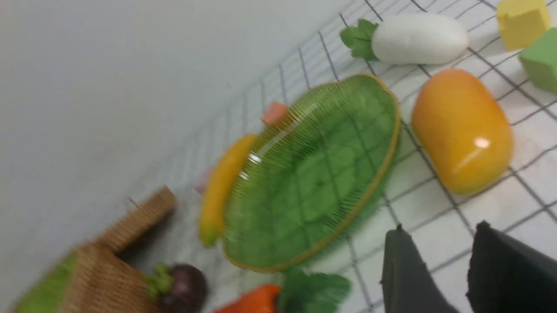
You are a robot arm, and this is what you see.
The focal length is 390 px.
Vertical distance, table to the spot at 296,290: 3.2 cm
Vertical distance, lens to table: 25.6 cm
